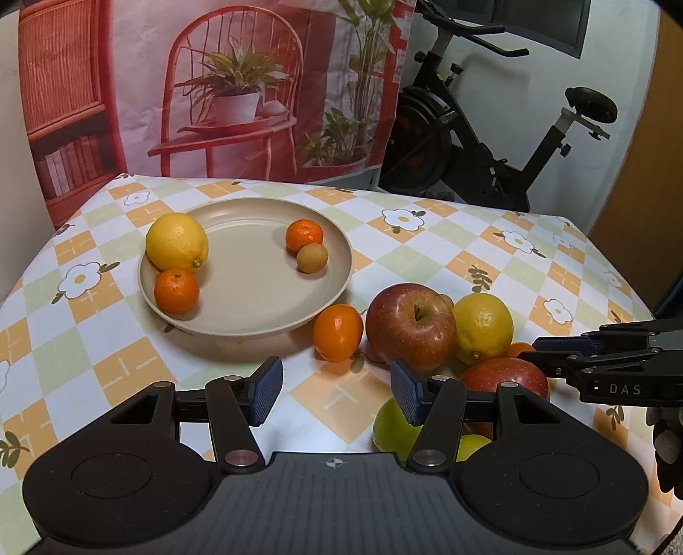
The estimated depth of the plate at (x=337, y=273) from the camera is 29.0 cm.
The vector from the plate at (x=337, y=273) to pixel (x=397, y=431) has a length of 16.1 cm.
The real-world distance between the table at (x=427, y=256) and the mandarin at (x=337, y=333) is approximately 18.2 cm.
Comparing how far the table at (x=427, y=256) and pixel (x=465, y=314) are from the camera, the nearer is pixel (x=465, y=314).
